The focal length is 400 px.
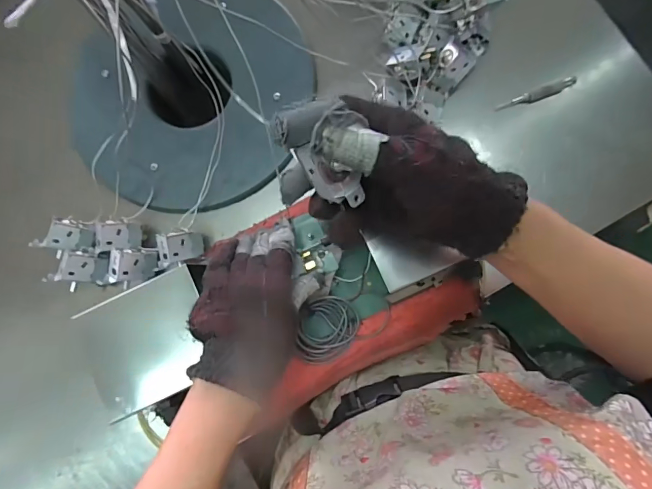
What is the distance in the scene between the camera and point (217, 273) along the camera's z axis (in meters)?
0.36

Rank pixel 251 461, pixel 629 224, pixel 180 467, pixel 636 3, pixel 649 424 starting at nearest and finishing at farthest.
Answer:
pixel 649 424 → pixel 180 467 → pixel 251 461 → pixel 629 224 → pixel 636 3

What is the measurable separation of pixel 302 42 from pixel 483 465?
0.48 meters

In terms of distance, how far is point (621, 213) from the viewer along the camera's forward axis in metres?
0.47

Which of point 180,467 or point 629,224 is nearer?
point 180,467

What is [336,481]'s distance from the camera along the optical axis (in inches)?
10.77

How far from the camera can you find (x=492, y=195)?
246mm

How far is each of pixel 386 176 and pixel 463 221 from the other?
59mm

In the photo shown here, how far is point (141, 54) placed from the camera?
47.3 centimetres

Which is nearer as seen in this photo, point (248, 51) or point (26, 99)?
point (248, 51)

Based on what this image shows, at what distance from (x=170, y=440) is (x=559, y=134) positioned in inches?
20.56

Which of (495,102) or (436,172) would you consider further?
(495,102)

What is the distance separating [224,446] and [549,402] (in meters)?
0.24

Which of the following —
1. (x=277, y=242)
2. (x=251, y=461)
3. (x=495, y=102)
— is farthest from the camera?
(x=495, y=102)

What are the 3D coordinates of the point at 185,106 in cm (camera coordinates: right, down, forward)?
(-19.5, -19.3, 54.5)

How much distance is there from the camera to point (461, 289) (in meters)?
0.45

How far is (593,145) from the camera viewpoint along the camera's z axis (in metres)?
0.47

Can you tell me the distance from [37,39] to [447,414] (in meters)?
0.80

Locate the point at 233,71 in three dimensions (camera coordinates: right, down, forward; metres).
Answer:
(-0.118, -0.222, 0.502)

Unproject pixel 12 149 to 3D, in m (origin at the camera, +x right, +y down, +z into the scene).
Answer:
(-0.517, -0.157, 0.649)

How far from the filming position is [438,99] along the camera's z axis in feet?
1.49

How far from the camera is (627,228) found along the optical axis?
0.72 metres

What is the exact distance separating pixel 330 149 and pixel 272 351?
187 mm
